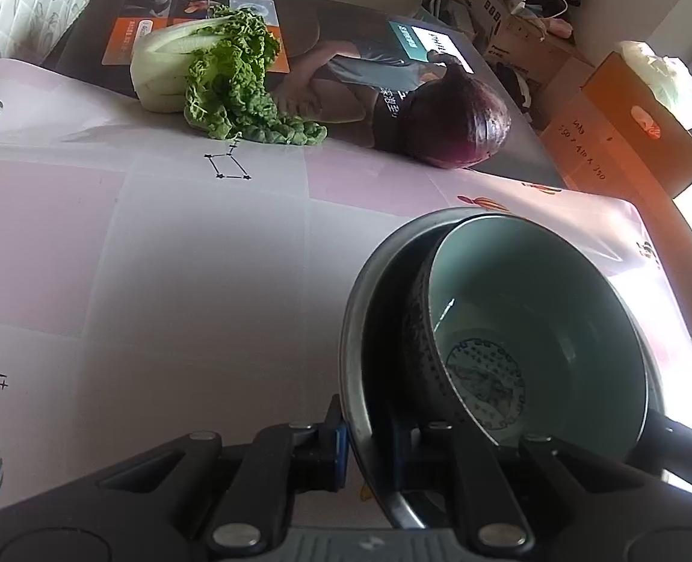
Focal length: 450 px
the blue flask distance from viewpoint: No blue flask in this image.
the spot at pixel [513, 205] range from camera: 14 inches.
green leafy cabbage pixel: [222, 70]
pink patterned tablecloth position in the image: [126, 281]
the spot at pixel [62, 64]–the spot at pixel [650, 274] distance: 23 inches.
